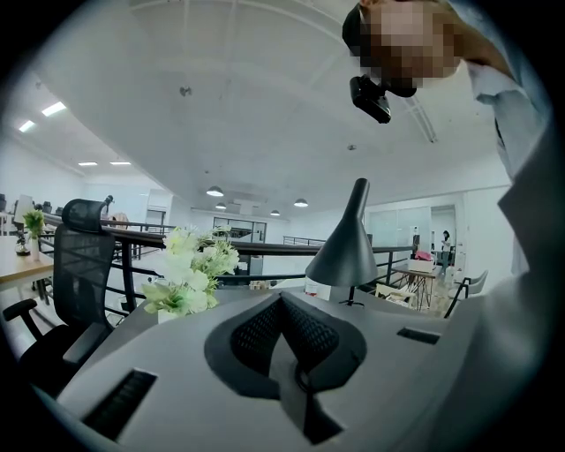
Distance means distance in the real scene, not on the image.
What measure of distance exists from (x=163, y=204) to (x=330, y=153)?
20.506 ft

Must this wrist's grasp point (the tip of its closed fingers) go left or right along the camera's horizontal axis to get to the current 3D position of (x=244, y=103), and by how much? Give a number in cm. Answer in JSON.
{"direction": "left", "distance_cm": 73.8}

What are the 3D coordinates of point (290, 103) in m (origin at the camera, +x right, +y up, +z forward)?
(0.173, 2.344, 2.035)

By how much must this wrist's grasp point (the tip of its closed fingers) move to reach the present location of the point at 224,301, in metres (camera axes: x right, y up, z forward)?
(-0.274, -0.306, 0.426)

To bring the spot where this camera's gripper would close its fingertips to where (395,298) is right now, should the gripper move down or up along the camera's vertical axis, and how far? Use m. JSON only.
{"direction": "down", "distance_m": 0.598}

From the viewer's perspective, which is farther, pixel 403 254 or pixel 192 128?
pixel 403 254

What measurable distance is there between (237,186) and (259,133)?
3470 millimetres

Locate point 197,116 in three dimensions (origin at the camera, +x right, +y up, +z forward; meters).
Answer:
(-1.831, 2.350, 2.087)

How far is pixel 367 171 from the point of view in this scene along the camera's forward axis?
11.178 ft

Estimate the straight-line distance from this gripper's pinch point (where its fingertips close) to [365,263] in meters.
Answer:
0.170

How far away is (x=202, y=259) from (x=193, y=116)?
11.585ft

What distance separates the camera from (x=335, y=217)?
5103 millimetres

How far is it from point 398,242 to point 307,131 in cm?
482.9

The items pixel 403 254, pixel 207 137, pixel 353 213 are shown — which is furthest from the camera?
pixel 403 254

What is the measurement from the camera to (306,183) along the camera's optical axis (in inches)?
211.48

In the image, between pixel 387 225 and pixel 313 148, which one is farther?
pixel 387 225

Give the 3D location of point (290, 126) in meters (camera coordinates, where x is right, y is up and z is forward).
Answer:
(0.206, 2.264, 2.651)

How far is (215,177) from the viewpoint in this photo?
494.1 centimetres

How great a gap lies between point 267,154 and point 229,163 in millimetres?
1444

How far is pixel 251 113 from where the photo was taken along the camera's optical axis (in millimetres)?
2285

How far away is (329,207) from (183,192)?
5.650 meters

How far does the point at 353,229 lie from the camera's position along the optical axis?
251 millimetres

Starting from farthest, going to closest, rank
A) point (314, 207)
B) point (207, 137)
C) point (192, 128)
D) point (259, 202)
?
point (259, 202), point (314, 207), point (207, 137), point (192, 128)

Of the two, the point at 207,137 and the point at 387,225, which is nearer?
the point at 207,137

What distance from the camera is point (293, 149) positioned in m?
3.468

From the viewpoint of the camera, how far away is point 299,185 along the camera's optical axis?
5.618m

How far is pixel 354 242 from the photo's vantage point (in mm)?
232
